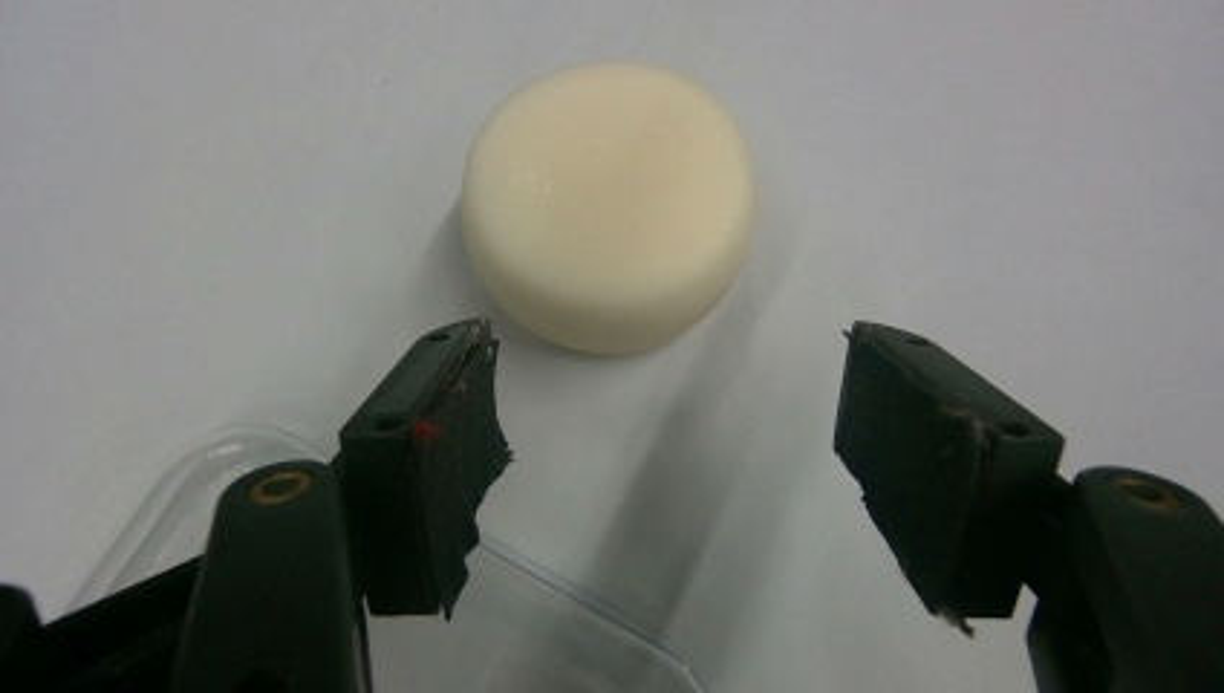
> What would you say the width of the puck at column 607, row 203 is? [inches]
2.5 in
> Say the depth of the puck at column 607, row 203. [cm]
13.1 cm
